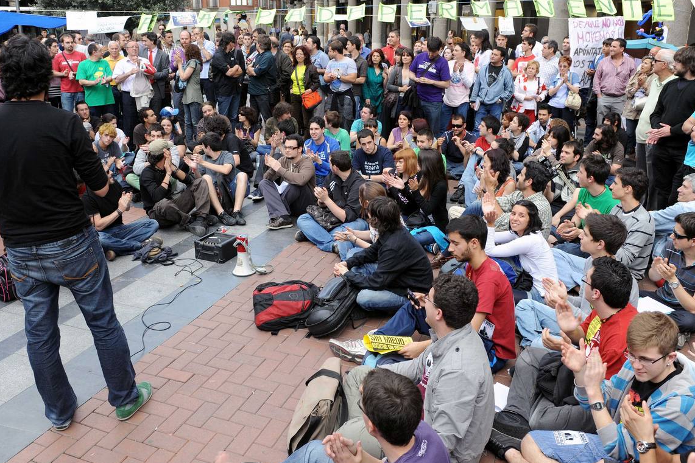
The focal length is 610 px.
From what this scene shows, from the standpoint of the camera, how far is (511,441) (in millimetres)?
3831

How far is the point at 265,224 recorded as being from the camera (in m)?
8.40

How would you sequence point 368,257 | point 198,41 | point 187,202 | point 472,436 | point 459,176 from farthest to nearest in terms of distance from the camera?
point 198,41, point 459,176, point 187,202, point 368,257, point 472,436

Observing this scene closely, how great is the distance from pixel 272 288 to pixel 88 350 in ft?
5.52

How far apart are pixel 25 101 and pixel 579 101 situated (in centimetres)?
872

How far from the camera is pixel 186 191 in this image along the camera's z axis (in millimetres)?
8133

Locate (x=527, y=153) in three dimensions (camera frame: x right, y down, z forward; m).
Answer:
(2.68, -1.16, 9.04)

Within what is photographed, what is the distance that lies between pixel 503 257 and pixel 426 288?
0.80 metres

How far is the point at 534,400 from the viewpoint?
4.21m

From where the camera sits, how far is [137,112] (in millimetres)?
11752

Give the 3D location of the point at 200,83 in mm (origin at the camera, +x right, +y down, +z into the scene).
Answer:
(-2816, -2829, 11514)

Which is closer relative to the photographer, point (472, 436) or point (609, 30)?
point (472, 436)

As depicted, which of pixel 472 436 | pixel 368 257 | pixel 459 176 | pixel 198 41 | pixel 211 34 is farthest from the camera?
pixel 211 34

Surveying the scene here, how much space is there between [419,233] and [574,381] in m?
3.24

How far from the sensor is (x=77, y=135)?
11.6ft

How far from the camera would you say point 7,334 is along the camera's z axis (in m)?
5.45

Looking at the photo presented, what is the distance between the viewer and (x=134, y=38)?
1865cm

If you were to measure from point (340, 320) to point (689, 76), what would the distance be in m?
4.77

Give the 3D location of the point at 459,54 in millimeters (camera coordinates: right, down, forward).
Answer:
(1906, -3015, 10286)

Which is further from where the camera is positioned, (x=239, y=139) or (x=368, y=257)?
(x=239, y=139)

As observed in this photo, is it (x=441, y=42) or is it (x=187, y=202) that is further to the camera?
(x=441, y=42)

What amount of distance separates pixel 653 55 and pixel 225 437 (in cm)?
813

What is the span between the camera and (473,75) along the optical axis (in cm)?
1041
